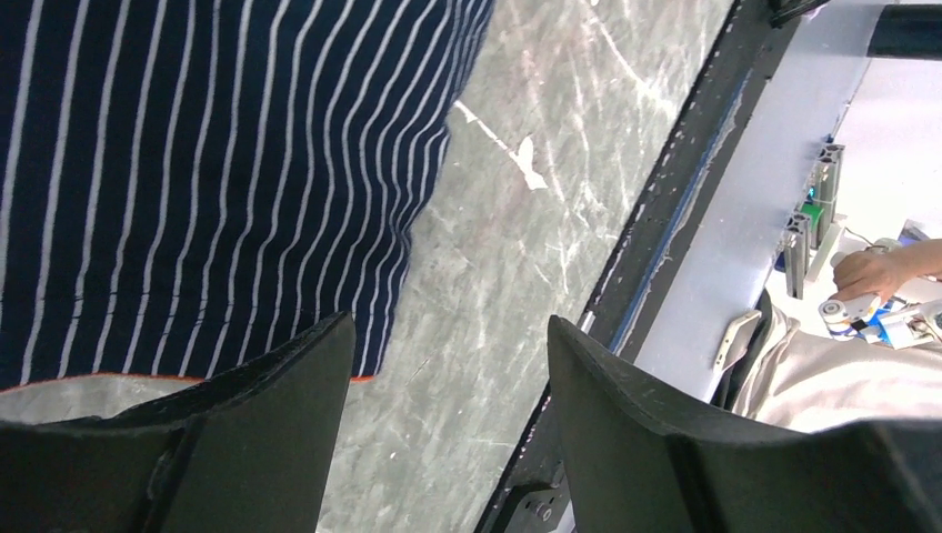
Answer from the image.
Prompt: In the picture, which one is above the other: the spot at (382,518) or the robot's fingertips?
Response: the robot's fingertips

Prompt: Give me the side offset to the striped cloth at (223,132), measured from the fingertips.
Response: left: 55 millimeters

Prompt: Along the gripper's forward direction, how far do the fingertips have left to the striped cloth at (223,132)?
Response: 20 millimeters

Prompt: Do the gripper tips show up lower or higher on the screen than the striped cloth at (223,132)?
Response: lower

